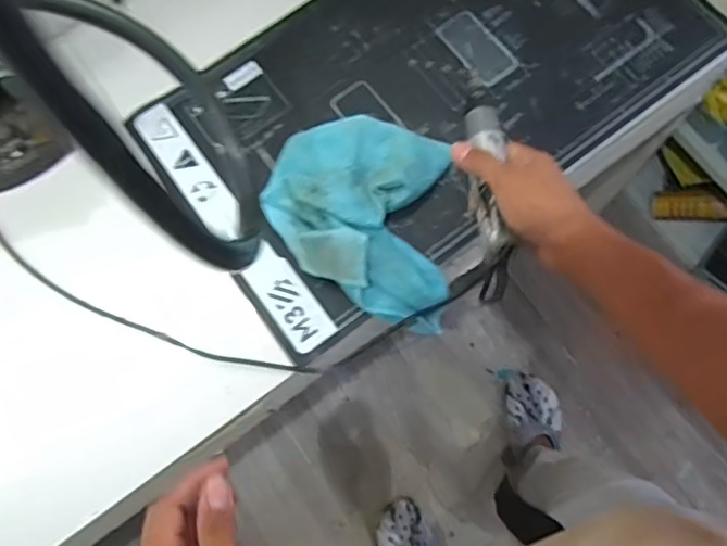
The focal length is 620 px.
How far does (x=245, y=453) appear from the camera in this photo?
1.347 metres

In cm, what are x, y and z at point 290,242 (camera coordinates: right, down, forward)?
(-7.1, -3.0, 60.3)

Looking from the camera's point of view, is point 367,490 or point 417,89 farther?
point 367,490

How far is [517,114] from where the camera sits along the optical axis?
641 mm

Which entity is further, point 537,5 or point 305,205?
point 537,5

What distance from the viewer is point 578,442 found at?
1.301 metres

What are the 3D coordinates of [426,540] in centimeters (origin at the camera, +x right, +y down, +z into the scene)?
(12.9, 54.8, 126.7)

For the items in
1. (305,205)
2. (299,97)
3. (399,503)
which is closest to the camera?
(305,205)

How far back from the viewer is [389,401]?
4.400 feet

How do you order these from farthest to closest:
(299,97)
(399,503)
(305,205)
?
(399,503) → (299,97) → (305,205)

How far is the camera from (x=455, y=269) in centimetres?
63.9

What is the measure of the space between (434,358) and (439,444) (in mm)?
181

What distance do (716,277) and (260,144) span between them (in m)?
1.068

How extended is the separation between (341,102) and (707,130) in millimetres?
778

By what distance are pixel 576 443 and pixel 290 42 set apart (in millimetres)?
1028

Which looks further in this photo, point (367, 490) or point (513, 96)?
point (367, 490)

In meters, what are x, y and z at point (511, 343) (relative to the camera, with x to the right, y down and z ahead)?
(0.324, 0.155, 1.345)

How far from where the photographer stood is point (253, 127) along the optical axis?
0.653 metres

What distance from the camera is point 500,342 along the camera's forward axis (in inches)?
53.14

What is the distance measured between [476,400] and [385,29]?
86.8 centimetres

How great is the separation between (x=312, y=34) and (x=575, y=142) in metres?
0.309

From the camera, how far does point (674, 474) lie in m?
1.217

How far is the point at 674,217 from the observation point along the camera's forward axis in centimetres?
130.3
